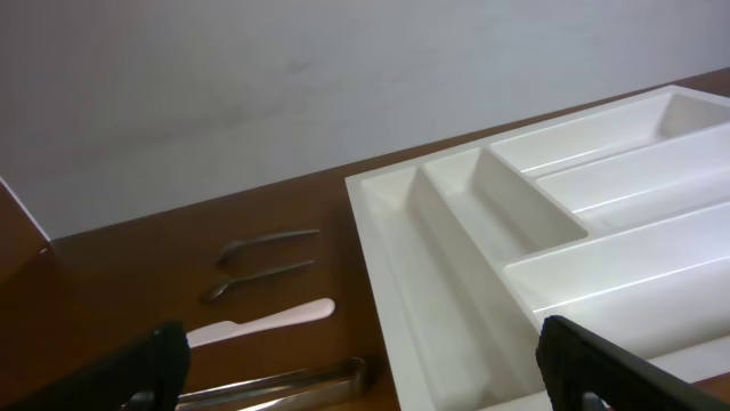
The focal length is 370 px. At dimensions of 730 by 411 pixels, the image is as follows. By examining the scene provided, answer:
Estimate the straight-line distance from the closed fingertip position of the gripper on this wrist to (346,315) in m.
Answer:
0.245

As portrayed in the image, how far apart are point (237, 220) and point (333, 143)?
192 millimetres

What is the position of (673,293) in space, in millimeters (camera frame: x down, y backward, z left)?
(65, -272, -228)

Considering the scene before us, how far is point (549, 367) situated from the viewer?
3.55 inches

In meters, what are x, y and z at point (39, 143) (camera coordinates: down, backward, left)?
(-0.096, -0.556, 0.497)

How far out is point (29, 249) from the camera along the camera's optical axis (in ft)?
1.949

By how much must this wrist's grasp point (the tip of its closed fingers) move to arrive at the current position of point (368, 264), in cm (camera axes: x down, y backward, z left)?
(1.2, -19.7, -0.3)

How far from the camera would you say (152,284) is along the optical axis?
0.450 metres

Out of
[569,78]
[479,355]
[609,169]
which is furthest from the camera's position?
[569,78]

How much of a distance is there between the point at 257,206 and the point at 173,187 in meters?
0.160

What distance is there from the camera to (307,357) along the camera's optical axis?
0.301 meters

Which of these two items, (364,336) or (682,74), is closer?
(364,336)

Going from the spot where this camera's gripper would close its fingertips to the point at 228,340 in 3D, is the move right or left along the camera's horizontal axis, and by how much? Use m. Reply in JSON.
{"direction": "left", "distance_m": 0.126}

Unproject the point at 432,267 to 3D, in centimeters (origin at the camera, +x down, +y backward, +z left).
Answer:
(6.0, -36.4, -6.5)

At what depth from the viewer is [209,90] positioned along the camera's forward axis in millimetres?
540

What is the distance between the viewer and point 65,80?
20.32 inches

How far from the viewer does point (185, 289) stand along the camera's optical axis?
42.4cm

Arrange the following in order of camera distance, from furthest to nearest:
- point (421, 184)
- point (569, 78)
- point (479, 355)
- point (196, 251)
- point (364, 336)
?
point (569, 78), point (196, 251), point (421, 184), point (364, 336), point (479, 355)

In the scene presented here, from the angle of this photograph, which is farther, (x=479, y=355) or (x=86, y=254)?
(x=86, y=254)

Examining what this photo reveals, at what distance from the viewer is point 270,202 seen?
564 millimetres

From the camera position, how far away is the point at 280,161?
1.992 ft

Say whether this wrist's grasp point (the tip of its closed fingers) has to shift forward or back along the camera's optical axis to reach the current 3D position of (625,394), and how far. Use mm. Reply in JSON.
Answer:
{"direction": "back", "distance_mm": 30}

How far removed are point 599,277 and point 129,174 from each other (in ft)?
2.133

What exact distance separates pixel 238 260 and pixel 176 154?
248 mm

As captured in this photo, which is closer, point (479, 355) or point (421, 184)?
point (479, 355)

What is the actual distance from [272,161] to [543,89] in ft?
1.488

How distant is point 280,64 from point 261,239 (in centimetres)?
25.3
